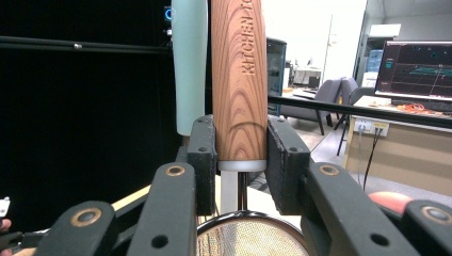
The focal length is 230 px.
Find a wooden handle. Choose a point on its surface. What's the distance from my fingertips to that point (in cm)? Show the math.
Where the fingertips would meet: pixel (243, 141), depth ~ 11.2 cm
Wooden handle: pixel (239, 40), depth ~ 9.4 cm
Ahead = object depth - fingertip depth = 9.4 - 11.2 = -1.8 cm
Right of the fingertips ~ -0.3 cm
Down from the fingertips ~ -4.2 cm
Total distance = sqrt(ahead**2 + right**2 + down**2) = sqrt((-1.8)**2 + (-0.3)**2 + (-4.2)**2) = 4.6 cm
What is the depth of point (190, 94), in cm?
16.9
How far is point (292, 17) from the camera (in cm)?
453.9
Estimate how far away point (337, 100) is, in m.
3.19
